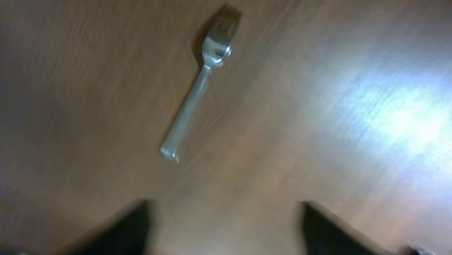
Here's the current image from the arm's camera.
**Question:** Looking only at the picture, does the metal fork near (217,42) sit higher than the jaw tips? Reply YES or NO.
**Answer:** YES.

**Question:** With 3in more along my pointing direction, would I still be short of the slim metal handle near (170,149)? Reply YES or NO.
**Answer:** YES

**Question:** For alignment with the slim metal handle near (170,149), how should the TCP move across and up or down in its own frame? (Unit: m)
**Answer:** It's 0.066m left and 0.070m down in the gripper's frame.

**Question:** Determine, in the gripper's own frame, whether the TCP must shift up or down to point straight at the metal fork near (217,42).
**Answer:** In the gripper frame, pointing straight at the metal fork near (217,42) requires the gripper to move up.

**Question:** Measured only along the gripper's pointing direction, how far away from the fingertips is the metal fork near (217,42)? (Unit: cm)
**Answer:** Close to 18.8cm.

